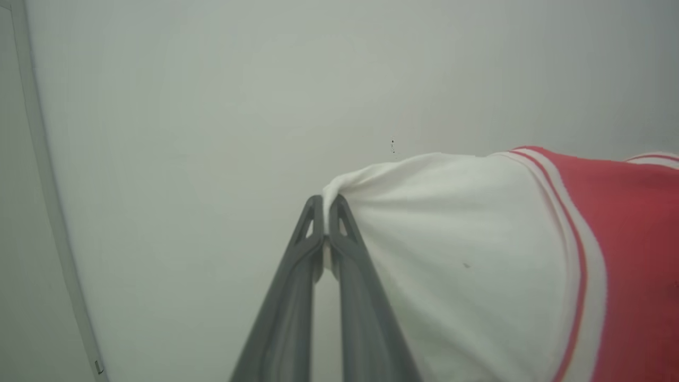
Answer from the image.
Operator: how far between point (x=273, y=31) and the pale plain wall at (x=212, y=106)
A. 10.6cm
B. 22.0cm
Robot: B.
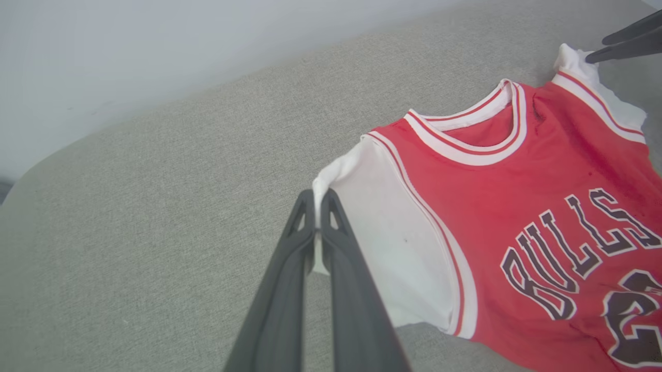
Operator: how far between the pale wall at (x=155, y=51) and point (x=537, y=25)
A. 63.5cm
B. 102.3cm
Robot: A.
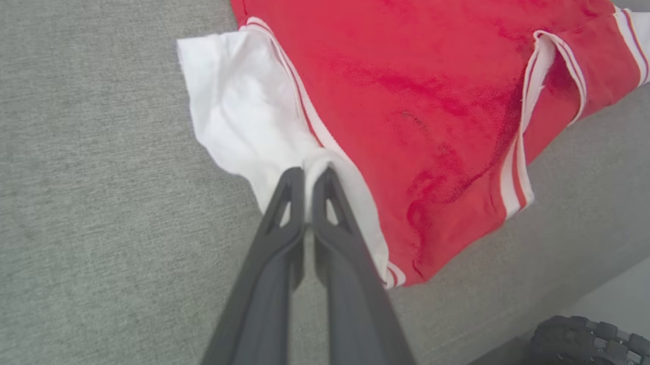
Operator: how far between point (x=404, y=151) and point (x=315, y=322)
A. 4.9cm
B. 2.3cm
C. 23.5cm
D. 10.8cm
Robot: D.
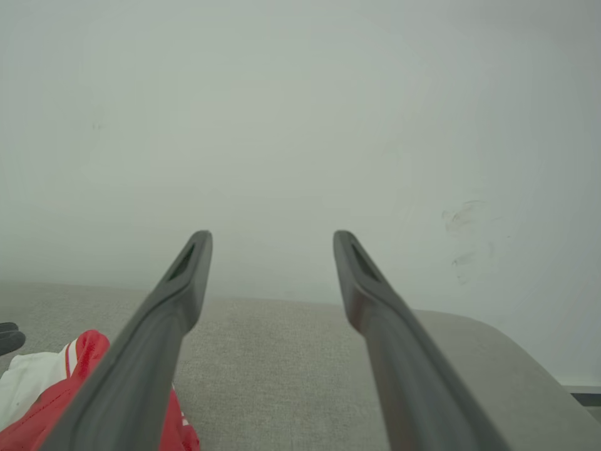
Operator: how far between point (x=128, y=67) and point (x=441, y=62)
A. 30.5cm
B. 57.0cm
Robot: B.
